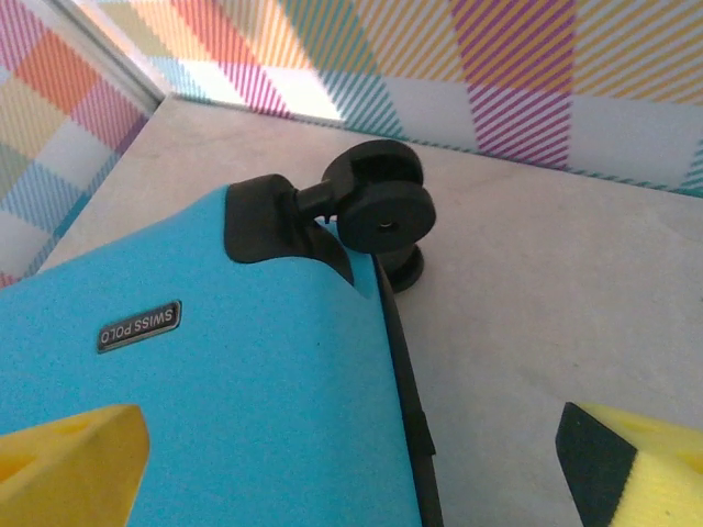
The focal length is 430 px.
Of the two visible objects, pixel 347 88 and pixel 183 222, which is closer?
pixel 183 222

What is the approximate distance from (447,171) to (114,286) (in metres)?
0.32

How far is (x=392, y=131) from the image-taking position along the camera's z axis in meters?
0.49

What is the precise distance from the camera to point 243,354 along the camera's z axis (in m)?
0.19

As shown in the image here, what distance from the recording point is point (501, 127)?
39.6 centimetres

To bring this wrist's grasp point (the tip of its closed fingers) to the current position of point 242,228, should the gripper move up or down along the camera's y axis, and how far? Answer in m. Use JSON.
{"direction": "up", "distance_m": 0.054}

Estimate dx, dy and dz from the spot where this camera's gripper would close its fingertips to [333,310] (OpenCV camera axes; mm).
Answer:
(-7, -15, 102)

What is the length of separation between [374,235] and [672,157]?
0.26 metres

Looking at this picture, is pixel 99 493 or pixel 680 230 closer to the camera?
pixel 99 493

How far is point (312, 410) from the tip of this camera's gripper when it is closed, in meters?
0.08

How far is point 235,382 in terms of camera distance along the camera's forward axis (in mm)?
183

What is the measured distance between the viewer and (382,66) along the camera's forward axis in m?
0.41

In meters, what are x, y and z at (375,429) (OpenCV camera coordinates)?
(0.013, 0.073, 0.190)

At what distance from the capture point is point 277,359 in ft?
0.59

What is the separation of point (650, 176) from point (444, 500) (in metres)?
0.31

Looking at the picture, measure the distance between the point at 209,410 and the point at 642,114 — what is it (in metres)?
0.35

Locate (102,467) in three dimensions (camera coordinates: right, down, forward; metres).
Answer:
(-0.045, 0.038, 0.079)

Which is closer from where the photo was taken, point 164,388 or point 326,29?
point 164,388

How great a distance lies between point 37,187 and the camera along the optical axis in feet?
2.24

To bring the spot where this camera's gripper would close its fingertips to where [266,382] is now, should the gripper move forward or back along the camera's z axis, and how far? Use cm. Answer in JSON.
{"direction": "forward", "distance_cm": 8.5}

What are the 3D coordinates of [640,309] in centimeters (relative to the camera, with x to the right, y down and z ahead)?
(21.8, 3.3, 31.7)

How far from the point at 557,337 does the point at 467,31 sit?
24.4cm

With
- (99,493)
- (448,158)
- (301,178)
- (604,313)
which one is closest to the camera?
(99,493)

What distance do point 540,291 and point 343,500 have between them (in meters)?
0.26

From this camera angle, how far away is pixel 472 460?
0.32m

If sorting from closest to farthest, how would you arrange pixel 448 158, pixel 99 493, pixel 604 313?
pixel 99 493
pixel 604 313
pixel 448 158

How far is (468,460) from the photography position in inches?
12.59
